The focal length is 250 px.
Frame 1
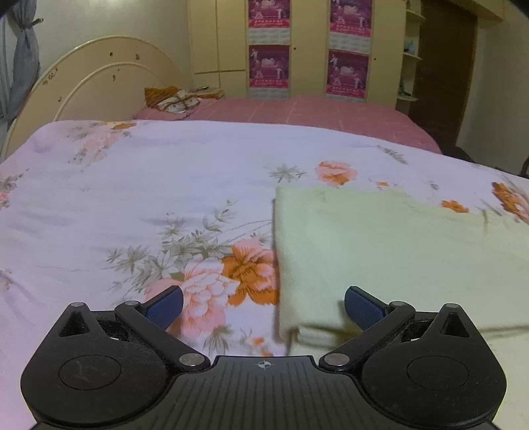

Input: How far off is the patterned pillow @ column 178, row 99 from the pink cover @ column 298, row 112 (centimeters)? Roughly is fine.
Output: In the real scene, the pink cover @ column 298, row 112 and the patterned pillow @ column 178, row 99 are separated by 85 cm, point to point.
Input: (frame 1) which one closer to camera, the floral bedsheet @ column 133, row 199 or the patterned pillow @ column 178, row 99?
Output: Checking the floral bedsheet @ column 133, row 199 against the patterned pillow @ column 178, row 99, the one with less depth is the floral bedsheet.
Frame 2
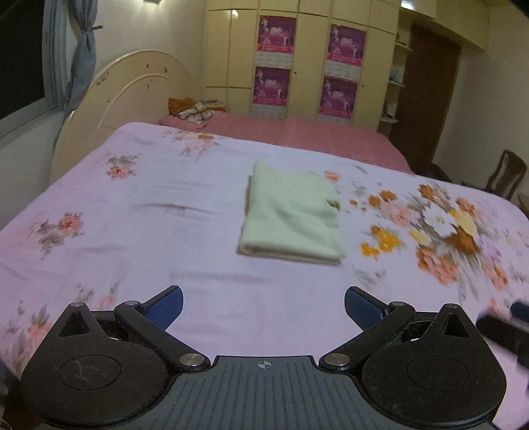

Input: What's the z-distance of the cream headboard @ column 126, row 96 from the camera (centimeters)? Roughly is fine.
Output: Measured from the camera, the cream headboard @ column 126, row 96 is 113 cm away.
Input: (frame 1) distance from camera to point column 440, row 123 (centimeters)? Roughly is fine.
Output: In camera coordinates, point column 440, row 123 has a depth of 231 cm.
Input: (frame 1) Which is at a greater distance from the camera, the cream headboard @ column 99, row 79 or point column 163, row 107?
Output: Of the cream headboard @ column 99, row 79 and point column 163, row 107, the more remote from the camera is point column 163, row 107.
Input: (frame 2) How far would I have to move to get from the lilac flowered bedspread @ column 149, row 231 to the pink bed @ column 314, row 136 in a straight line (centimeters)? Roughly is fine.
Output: Measured in 3D, the distance from the lilac flowered bedspread @ column 149, row 231 to the pink bed @ column 314, row 136 is 160 cm.
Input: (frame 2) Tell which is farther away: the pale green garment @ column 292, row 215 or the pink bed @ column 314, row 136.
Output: Between the pale green garment @ column 292, row 215 and the pink bed @ column 314, row 136, the more distant from the lens is the pink bed.
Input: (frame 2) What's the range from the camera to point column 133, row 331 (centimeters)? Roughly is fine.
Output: Relative to the camera, point column 133, row 331 sits at a depth of 7 cm.
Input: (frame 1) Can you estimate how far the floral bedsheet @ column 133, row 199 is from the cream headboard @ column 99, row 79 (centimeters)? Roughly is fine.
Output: The floral bedsheet @ column 133, row 199 lies at a distance from the cream headboard @ column 99, row 79 of about 131 cm.
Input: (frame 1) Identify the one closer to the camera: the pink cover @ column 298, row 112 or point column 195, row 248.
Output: Weighing the pink cover @ column 298, row 112 against point column 195, row 248 for camera distance, the nearer is point column 195, row 248.
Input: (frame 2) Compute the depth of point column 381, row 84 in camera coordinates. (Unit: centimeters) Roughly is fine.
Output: The depth of point column 381, row 84 is 222 cm.
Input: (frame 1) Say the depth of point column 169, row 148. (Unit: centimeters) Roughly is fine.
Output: Point column 169, row 148 is at a depth of 33 cm.
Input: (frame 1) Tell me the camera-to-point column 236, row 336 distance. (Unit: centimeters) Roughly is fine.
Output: The z-distance from the camera to point column 236, row 336 is 15 cm.
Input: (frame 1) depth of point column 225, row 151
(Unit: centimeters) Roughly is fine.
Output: In camera coordinates, point column 225, row 151 has a depth of 32 cm.
